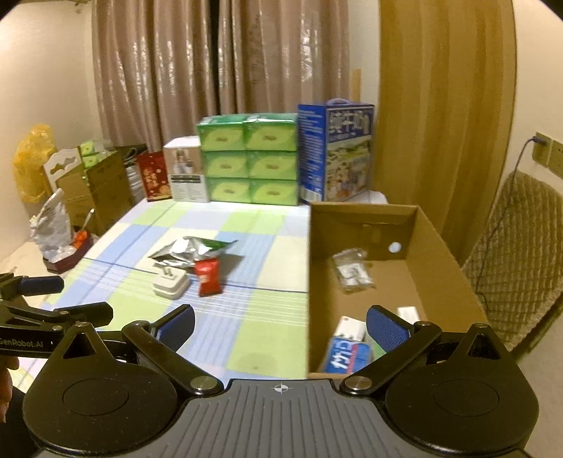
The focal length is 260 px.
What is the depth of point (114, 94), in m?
1.48
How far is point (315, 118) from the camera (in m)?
0.58
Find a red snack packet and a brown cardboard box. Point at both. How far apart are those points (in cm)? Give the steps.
Red snack packet: pixel (208, 267), depth ≈ 47.0 cm
Brown cardboard box: pixel (423, 276), depth ≈ 43.0 cm
Difference across the image ≈ 39.3 cm
Depth difference = 47.0 - 43.0 = 4.0 cm
Total distance = √(difference across the image² + depth difference²) = √(39.3² + 4.0²) = 39.5 cm
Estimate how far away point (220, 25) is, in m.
1.14
